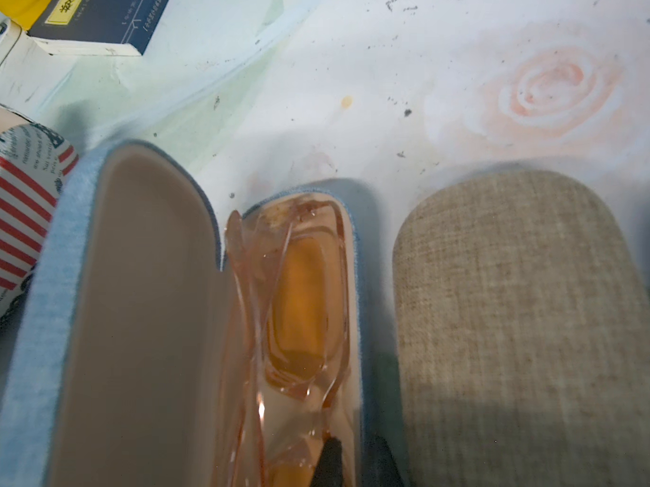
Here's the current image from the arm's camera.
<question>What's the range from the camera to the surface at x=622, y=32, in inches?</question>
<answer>4.8</answer>
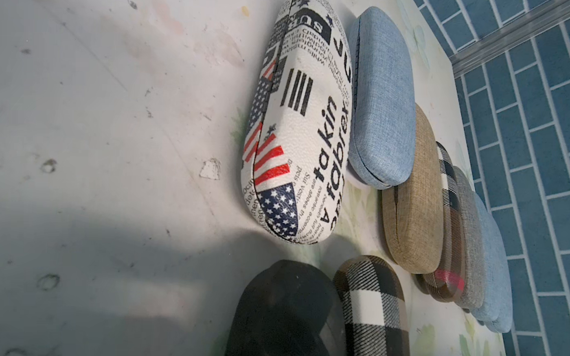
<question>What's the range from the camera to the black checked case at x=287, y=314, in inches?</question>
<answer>3.8</answer>
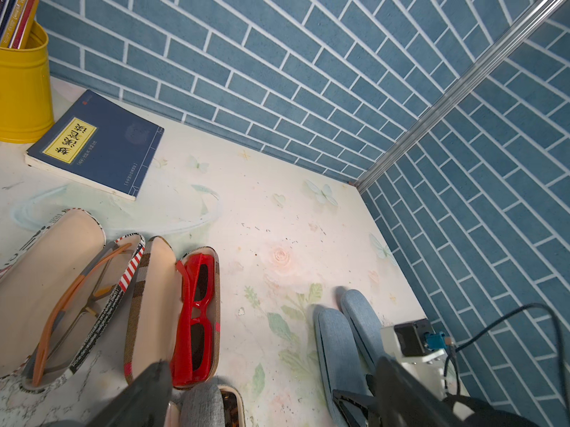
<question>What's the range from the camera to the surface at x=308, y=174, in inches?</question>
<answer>28.6</answer>
